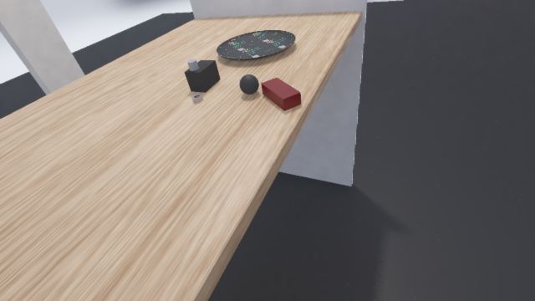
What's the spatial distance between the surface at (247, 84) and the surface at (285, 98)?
9.5 cm.
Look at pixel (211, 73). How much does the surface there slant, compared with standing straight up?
0 deg.
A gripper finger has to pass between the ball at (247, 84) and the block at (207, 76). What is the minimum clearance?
8.6 cm.
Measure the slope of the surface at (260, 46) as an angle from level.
0 deg.
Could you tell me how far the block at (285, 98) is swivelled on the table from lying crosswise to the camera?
62 deg.
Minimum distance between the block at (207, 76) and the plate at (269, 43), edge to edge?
7.5 cm.
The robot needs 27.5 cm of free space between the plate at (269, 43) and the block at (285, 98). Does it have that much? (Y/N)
N.
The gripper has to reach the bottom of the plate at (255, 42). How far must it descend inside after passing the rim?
1.4 cm.
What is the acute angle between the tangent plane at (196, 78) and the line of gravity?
1 deg.
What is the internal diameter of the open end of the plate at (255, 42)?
21.7 cm.
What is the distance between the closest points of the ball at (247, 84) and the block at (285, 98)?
0.7 cm.
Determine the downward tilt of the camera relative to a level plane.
39 deg.
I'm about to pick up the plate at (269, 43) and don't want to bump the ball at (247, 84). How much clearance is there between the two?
12.6 cm.
